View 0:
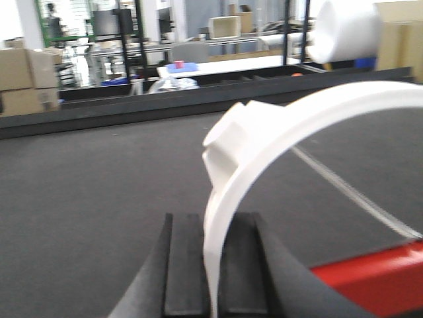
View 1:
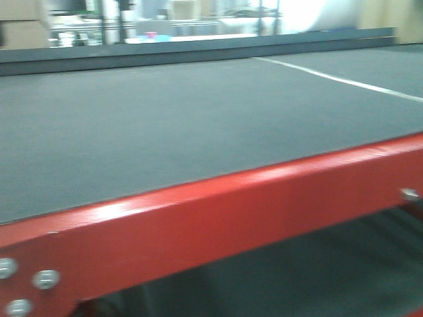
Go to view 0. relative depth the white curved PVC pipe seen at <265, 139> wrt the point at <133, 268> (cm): -40.7
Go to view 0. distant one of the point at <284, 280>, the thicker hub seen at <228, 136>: thicker hub seen at <228, 136>
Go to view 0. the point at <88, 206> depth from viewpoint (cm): 69.1
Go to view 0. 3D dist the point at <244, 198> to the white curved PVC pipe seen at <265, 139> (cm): 57.4
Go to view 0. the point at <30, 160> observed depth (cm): 95.5
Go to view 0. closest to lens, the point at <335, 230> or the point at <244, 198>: point at <335, 230>
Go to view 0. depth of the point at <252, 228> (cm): 10.3
